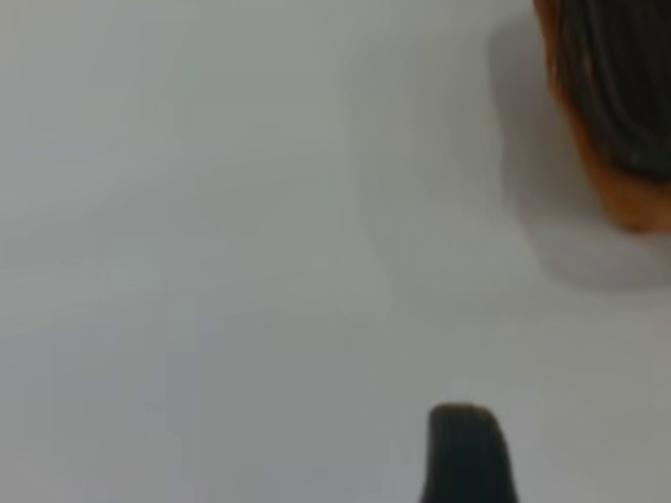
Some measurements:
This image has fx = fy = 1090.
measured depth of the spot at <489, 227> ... 61.9cm
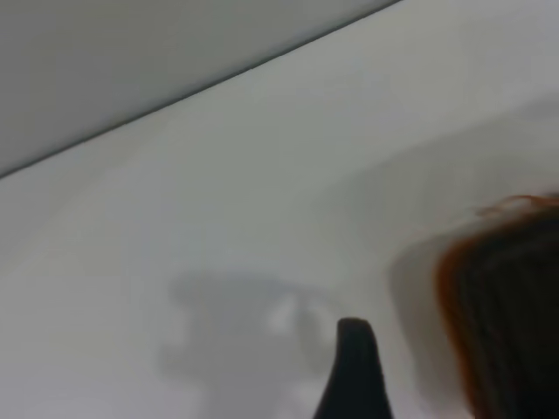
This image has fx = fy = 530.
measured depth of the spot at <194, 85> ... 53.3cm
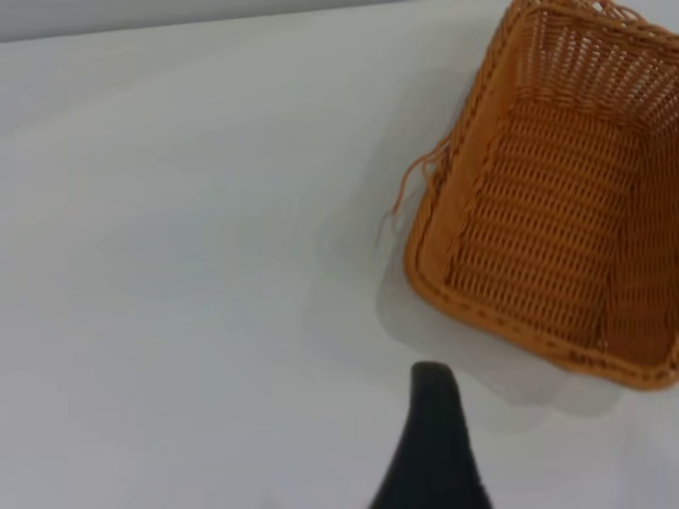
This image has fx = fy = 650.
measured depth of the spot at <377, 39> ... 63.8cm
